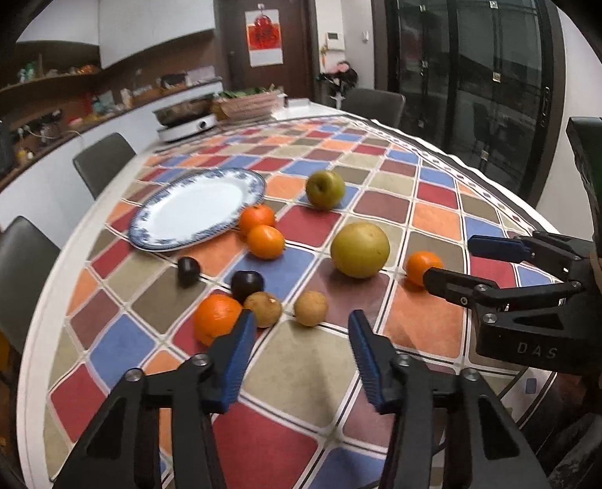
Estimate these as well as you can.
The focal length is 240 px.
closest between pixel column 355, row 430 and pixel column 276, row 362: pixel column 355, row 430
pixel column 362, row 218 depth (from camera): 27.5 cm
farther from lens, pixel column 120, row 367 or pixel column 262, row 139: pixel column 262, row 139
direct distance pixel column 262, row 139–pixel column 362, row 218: 41.8 cm
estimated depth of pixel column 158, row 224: 29.7 cm
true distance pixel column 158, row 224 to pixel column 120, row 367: 21.1 cm
